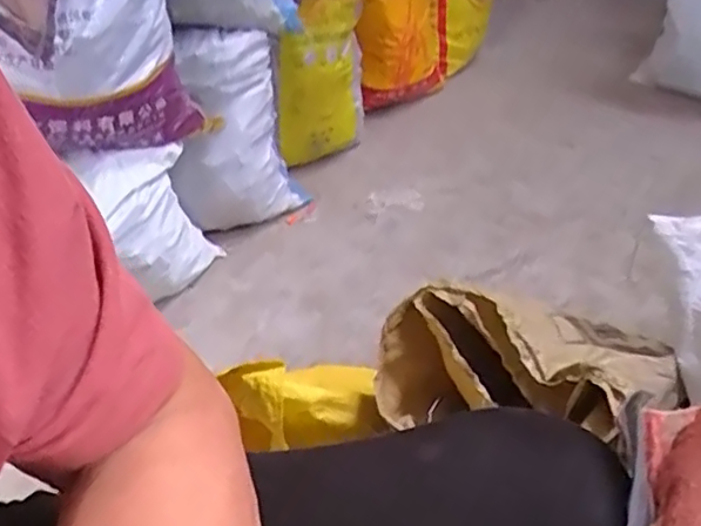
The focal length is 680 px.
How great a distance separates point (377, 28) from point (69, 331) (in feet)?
3.618

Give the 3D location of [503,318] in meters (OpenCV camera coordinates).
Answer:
(0.152, 0.056, 0.677)

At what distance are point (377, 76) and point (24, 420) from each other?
3.678 ft

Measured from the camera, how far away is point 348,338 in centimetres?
104.4

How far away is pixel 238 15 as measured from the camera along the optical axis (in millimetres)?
970

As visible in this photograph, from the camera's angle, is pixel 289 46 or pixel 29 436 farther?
pixel 289 46

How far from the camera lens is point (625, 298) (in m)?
1.042

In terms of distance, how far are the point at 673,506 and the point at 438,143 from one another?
1.049 m

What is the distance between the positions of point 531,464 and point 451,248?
34.40 inches

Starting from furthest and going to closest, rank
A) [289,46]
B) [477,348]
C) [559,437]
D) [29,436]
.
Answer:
[289,46] > [477,348] > [559,437] > [29,436]

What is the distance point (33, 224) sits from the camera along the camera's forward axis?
222mm

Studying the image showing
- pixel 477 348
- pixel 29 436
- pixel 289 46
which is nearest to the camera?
pixel 29 436

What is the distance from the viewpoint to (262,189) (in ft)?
3.793

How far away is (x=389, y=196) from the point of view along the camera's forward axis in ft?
4.261

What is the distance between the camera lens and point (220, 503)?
0.268m

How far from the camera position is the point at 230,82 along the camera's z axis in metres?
1.005

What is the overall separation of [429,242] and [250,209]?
1.058 ft

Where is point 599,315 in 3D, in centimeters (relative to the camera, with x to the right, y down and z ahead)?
(39.4, 8.3, 107.5)

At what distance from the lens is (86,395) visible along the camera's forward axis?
24.9 cm

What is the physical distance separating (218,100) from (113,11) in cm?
22.1

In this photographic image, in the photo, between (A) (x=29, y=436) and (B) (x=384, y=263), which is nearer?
(A) (x=29, y=436)

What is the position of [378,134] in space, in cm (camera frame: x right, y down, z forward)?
(5.4, -24.7, 130.3)

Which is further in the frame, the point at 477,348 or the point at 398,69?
the point at 398,69
